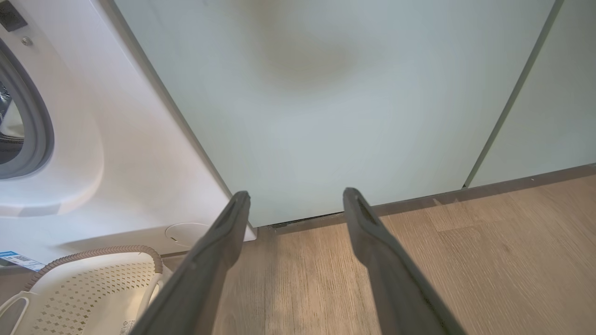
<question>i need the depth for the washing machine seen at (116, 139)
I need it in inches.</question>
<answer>10.7</answer>
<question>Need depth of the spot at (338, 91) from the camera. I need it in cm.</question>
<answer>26.0</answer>
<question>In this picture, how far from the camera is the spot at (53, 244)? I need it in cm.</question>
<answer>44.4</answer>
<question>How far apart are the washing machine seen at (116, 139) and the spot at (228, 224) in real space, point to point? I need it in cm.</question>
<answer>27.9</answer>
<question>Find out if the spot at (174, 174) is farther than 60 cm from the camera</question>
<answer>Nope</answer>
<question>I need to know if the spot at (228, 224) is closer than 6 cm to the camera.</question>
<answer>Nope</answer>
